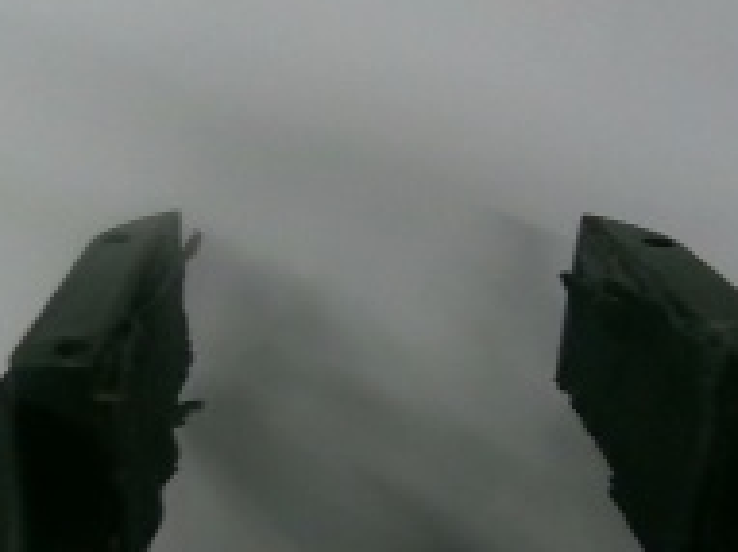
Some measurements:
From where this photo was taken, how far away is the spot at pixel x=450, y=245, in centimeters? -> 12.5
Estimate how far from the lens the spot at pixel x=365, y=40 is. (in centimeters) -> 13.9
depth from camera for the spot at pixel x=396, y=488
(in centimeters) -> 11.2
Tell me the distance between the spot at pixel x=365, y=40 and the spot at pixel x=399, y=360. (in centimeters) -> 5.6
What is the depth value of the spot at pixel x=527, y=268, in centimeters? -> 12.7
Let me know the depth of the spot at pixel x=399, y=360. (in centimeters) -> 11.6
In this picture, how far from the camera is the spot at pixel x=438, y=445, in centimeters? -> 11.5
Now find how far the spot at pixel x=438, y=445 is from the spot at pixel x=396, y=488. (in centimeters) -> 0.8
